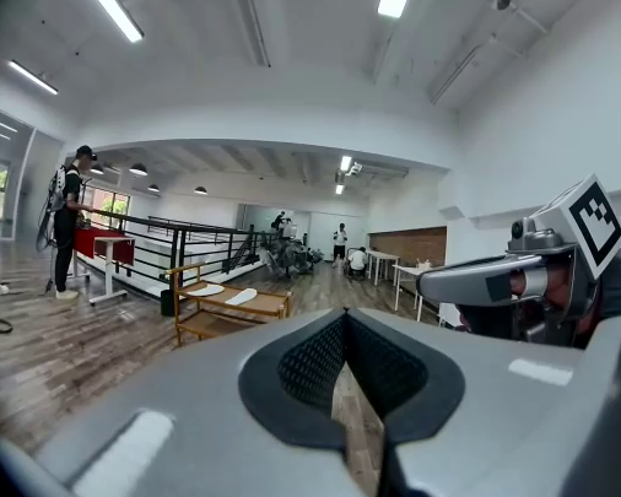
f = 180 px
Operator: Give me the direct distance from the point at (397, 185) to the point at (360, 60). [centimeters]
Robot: ~330.1 cm
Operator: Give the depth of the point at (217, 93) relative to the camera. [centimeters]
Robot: Close to 201.3 cm.
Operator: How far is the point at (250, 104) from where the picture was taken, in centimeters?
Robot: 197.3 cm, roughly.
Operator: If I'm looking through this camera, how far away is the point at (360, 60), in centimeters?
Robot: Somewhere near 158.4 cm.
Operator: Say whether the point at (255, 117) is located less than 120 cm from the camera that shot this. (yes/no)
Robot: no
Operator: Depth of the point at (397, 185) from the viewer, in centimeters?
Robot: Roughly 429.3 cm.
